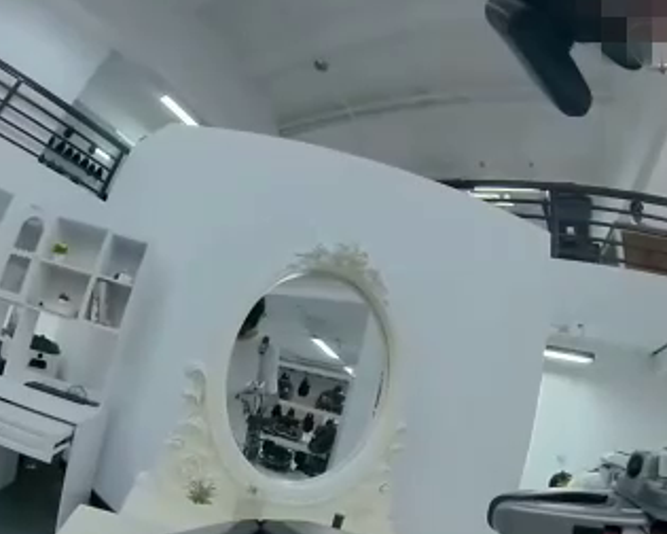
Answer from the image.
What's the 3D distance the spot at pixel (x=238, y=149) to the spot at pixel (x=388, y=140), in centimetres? Just about 423.5 centimetres.
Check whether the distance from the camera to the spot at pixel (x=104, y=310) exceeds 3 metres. Nope.
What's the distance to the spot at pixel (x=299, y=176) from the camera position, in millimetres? Looks like 1924 millimetres.
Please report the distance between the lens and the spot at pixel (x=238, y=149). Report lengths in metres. Estimated at 2.377 metres.
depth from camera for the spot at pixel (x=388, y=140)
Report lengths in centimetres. I'd estimate 600.5 centimetres.
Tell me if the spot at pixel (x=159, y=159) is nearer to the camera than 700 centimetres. Yep.
